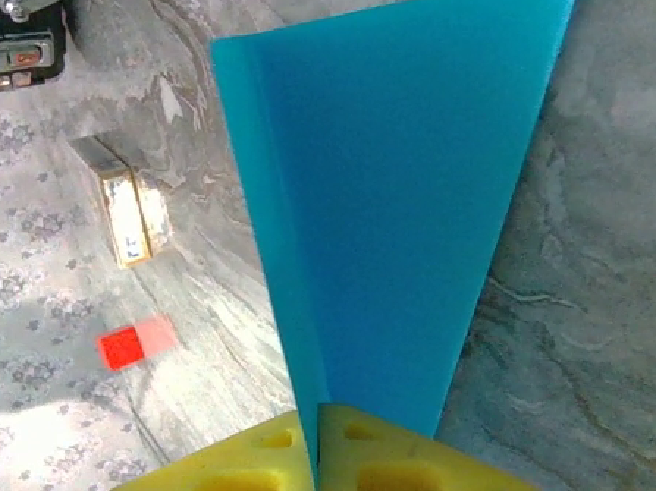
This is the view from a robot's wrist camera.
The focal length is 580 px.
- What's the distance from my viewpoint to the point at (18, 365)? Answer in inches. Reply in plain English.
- Looking through the camera, the point at (18, 365) is about 26.8 in away.
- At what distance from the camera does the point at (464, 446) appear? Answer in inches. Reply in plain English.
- The distance between the lens and the point at (464, 446) is 4.9 in.
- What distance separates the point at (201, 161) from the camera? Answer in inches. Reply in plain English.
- In camera coordinates, the point at (201, 161) has a depth of 8.2 in.
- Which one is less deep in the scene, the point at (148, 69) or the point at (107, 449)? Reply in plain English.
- Depth-wise, of the point at (148, 69) and the point at (107, 449), the nearer is the point at (148, 69).
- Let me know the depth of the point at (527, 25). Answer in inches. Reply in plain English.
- In camera coordinates, the point at (527, 25) has a depth of 2.9 in.
